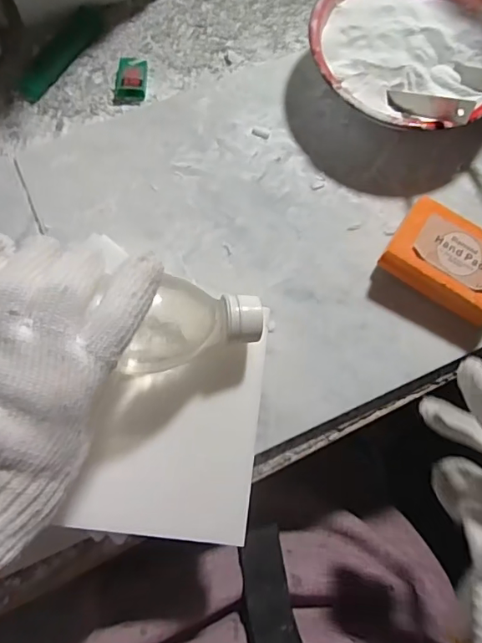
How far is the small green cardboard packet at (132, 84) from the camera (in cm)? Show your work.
Edge pixels: (130, 58), (130, 105)
True size ≈ 4.2 cm
Size in the image = 105 - 58 = 47 px
Focal length ≈ 500 px
Distance = focal length × true size / size in the image = 500 × 4.2 / 47 = 44.7 cm
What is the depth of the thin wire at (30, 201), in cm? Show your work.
Edge pixels: (12, 158), (44, 234)
True size ≈ 6.7 cm
Size in the image = √((44 - 12)² + (234 - 158)²) = 82 px
Distance = focal length × true size / size in the image = 500 × 6.7 / 82 = 40.9 cm
